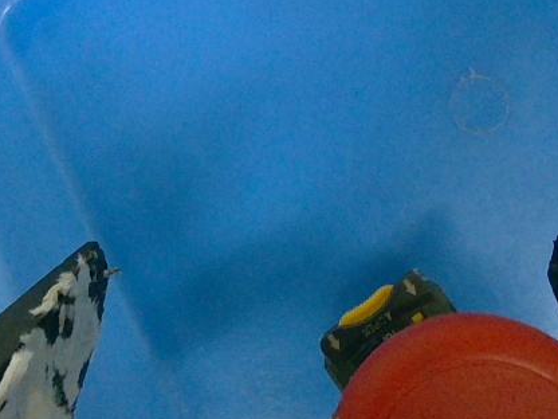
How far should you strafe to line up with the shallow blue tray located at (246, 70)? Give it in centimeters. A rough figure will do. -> Something like 2 centimeters to the left.
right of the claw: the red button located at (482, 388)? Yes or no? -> yes
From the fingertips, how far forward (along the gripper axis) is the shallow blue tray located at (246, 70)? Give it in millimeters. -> The shallow blue tray located at (246, 70) is 68 millimeters ahead.
